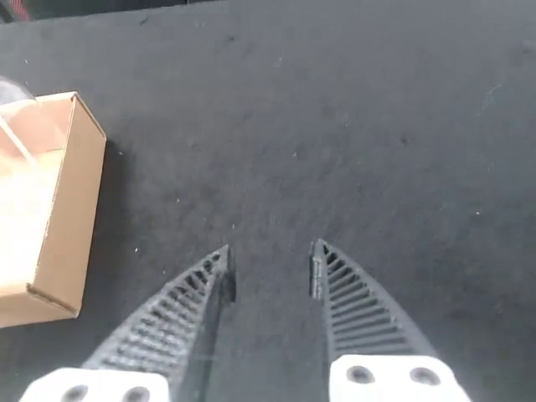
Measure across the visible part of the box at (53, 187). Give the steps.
Real span: about 14.5 cm
Opposite edges: (53, 95), (53, 320)
Span in the image = 320 - 95 = 225 px
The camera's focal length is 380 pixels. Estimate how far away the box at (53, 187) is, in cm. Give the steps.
Distance from the camera = focal length * real span / span in the image = 380 * 14.5 / 225 = 24.5 cm
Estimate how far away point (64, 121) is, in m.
0.27
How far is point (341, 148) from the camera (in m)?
0.27
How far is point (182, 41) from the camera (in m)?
0.36
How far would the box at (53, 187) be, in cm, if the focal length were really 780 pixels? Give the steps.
Distance from the camera = focal length * real span / span in the image = 780 * 14.5 / 225 = 50.3 cm
